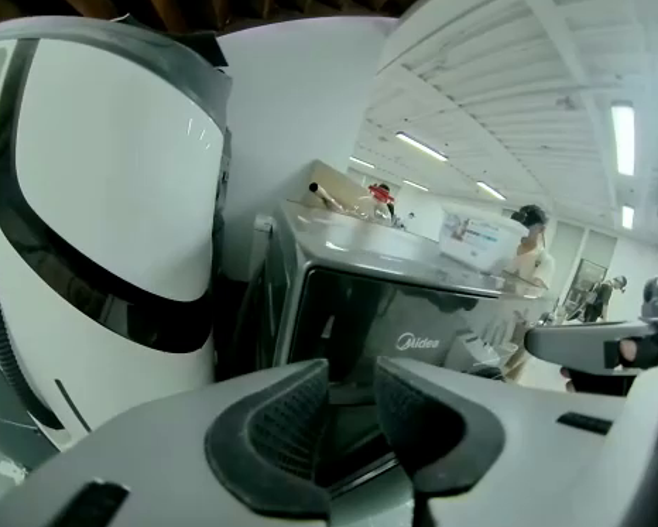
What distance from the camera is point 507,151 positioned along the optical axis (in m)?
2.463

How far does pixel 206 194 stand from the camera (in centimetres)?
32.2

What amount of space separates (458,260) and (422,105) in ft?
9.985

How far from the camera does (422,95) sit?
6.750 ft

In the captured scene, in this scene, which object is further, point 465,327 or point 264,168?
point 264,168

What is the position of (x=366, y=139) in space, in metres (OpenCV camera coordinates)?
(0.713, -2.508, 3.863)

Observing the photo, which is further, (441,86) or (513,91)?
(441,86)

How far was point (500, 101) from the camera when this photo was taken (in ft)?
5.061

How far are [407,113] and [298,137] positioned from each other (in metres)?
2.391

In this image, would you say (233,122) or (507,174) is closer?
(233,122)

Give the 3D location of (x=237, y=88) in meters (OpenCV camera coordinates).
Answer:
(-0.573, -1.045, 1.027)

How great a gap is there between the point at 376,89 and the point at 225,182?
100.68 inches

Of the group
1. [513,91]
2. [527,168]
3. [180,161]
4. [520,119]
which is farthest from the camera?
[527,168]

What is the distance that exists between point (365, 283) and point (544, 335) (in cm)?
15.2

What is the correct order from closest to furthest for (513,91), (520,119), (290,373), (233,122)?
(290,373) → (233,122) → (513,91) → (520,119)

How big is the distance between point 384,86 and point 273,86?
6.221 feet

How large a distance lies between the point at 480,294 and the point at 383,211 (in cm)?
88.9

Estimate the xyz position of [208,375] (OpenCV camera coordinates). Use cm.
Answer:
(-27.1, 24.5, 41.5)

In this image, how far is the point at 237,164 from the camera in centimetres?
123.4

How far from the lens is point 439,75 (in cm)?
162.2

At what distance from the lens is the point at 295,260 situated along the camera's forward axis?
15.3cm

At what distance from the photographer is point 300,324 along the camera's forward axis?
14.6 centimetres

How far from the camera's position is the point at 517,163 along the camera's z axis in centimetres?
261.1
